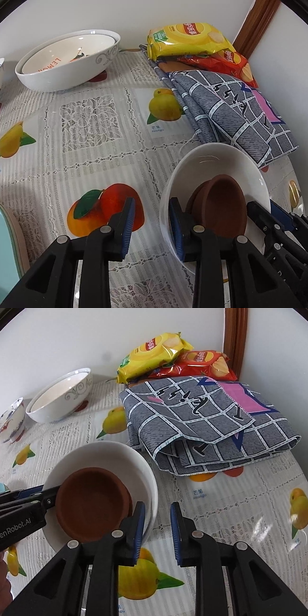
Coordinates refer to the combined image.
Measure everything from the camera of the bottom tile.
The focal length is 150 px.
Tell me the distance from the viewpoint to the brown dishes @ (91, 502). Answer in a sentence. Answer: The camera is separated from the brown dishes @ (91, 502) by 123 mm.
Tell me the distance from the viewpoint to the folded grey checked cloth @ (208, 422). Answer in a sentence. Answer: The camera is separated from the folded grey checked cloth @ (208, 422) by 188 mm.
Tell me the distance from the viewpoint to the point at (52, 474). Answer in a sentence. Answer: The camera is separated from the point at (52, 474) by 128 mm.
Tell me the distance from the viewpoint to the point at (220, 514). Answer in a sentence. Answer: The camera is separated from the point at (220, 514) by 147 mm.
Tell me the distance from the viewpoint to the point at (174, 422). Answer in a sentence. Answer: The camera is separated from the point at (174, 422) by 150 mm.
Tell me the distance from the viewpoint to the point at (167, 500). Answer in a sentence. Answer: The camera is separated from the point at (167, 500) by 165 mm.
